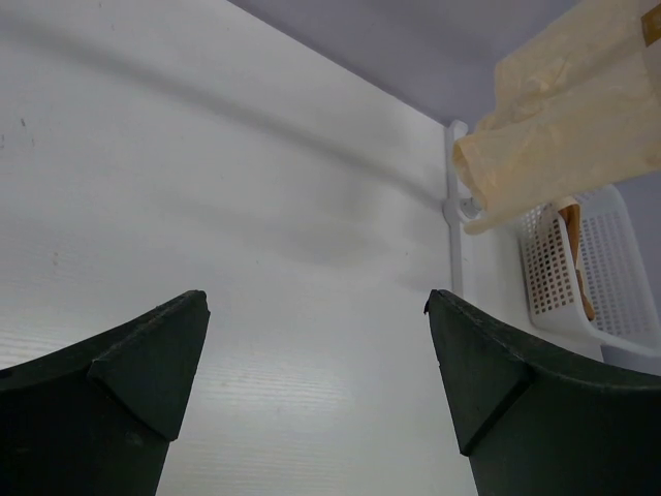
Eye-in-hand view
Q1. At what distance from the camera does point (572, 426) appear?
A1. 61 mm

Q2. Is it the case that point (478, 371) is closer to the camera than point (460, 90)? Return a boolean.
A2. true

Q3. How far is it from point (83, 57) over to point (459, 281)?
A3. 531 mm

Q4. Can you measure point (478, 371) to point (572, 426)?
A4. 38 mm

Q5. In terms of distance to the camera, which is greater: point (459, 281) or point (142, 81)?
A5. point (459, 281)

Q6. I'd like the distance from the camera to point (344, 469).
A6. 410 mm

